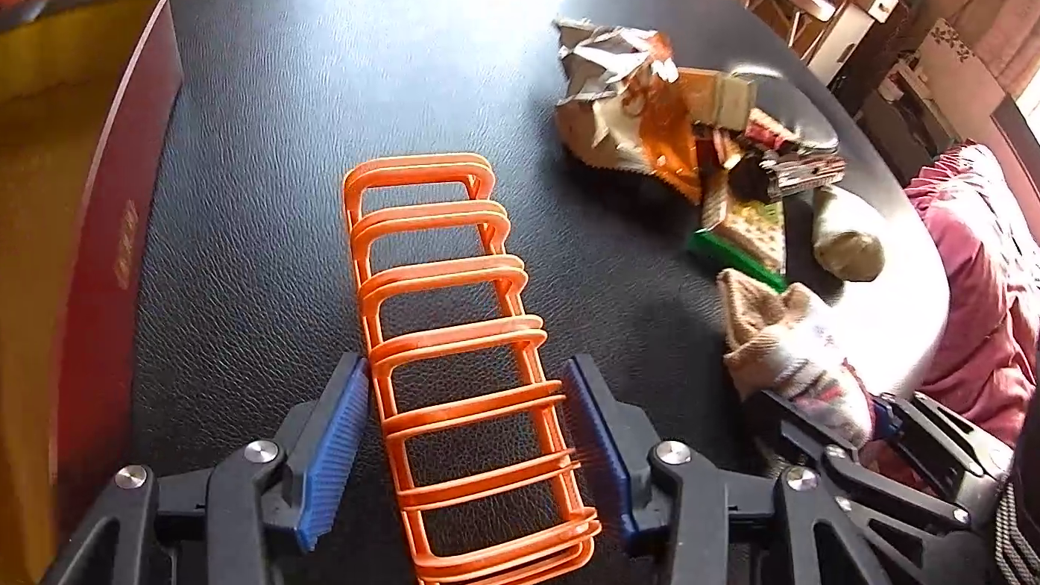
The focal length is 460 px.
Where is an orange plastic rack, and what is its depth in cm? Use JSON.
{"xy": [452, 580], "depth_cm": 8.9}
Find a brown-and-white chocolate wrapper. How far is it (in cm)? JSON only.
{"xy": [622, 116], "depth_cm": 22.1}
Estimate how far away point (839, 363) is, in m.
0.14
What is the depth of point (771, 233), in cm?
21.2
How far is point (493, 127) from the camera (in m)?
0.24
